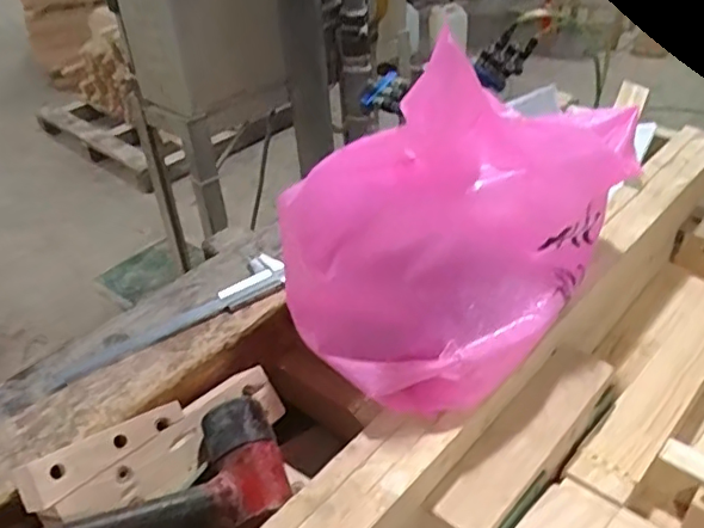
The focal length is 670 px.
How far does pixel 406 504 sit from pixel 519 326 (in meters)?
0.160

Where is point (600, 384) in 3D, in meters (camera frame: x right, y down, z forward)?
(0.207, 0.100, 0.558)

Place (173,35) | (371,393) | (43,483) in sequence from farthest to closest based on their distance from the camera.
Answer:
(173,35)
(371,393)
(43,483)

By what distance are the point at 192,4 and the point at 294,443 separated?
0.828 meters

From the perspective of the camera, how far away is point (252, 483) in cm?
45.0

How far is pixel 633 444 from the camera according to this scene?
54.9 centimetres

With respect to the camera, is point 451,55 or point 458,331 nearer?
point 451,55

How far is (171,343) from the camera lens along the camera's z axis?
1.860ft

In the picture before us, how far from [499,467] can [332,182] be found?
0.245 m

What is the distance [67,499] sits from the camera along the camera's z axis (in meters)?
0.432

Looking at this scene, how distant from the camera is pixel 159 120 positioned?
4.224 ft

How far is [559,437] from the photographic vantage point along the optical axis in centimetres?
52.1

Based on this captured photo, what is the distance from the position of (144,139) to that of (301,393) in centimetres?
87.1

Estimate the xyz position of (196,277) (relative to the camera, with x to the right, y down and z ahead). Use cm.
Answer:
(-15.1, 1.3, 65.0)

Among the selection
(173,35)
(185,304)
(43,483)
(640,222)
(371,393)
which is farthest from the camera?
(173,35)

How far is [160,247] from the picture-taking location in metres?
2.633

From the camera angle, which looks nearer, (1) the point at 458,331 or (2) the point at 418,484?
(2) the point at 418,484

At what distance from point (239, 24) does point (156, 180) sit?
403 mm

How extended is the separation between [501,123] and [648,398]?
0.278 meters

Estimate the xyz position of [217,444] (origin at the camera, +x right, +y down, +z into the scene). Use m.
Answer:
(-0.094, 0.127, 0.468)

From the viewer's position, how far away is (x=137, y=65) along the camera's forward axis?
115.9 cm

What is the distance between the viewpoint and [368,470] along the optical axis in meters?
0.460

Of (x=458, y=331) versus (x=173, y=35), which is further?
(x=173, y=35)
